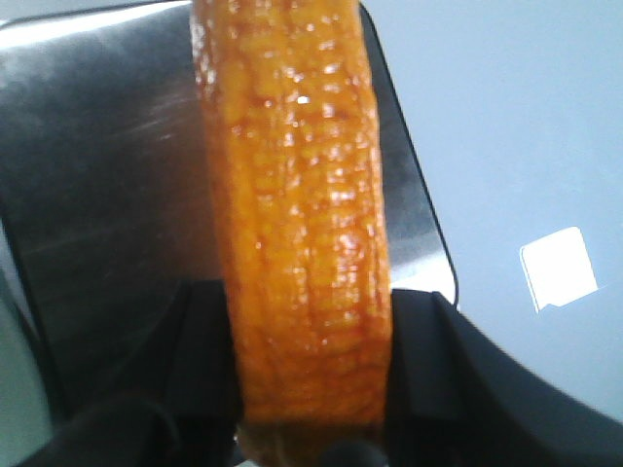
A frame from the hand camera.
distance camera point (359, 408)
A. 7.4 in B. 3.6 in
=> B
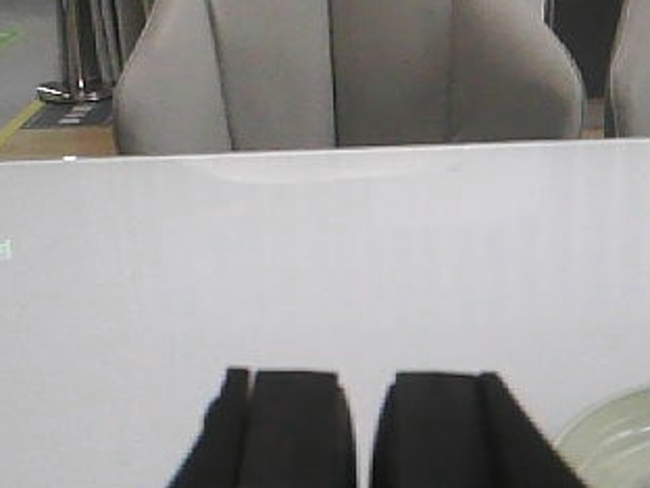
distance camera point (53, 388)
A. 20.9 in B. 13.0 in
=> A
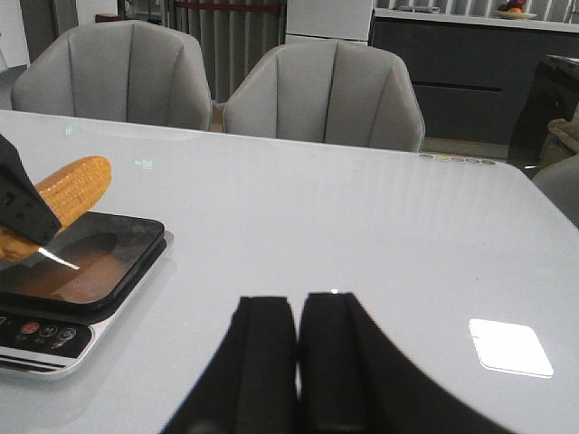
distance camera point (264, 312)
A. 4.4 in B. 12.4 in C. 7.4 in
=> A
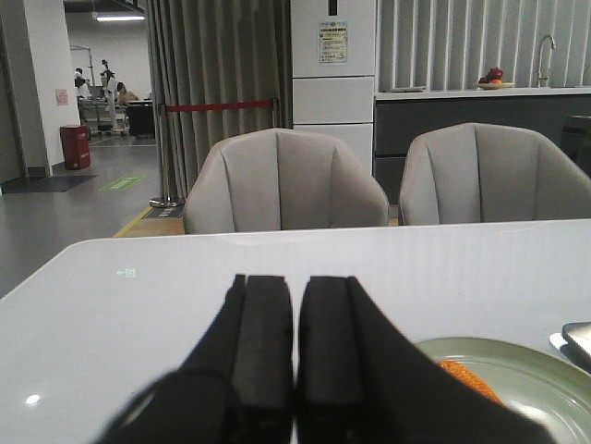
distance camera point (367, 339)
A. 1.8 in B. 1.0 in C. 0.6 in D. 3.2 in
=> D
